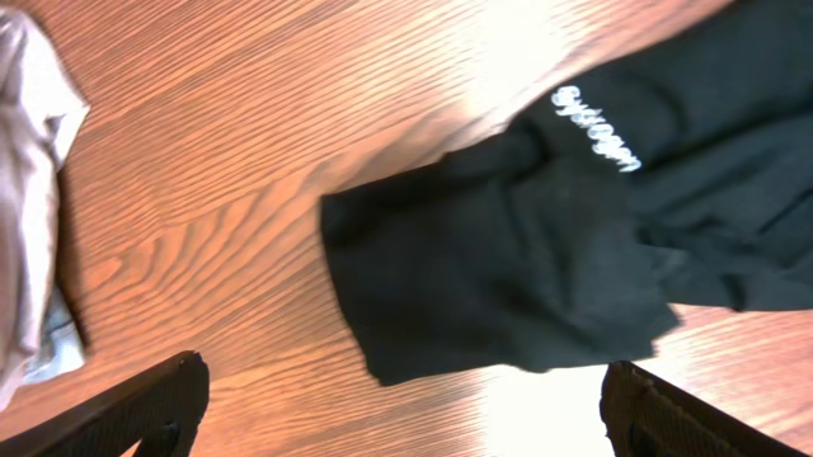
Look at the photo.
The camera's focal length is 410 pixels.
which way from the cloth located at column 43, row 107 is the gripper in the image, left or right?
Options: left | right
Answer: right
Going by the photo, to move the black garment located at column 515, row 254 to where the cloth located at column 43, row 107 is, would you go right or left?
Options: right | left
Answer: left
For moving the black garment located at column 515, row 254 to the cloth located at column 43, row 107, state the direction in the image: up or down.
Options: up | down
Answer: up
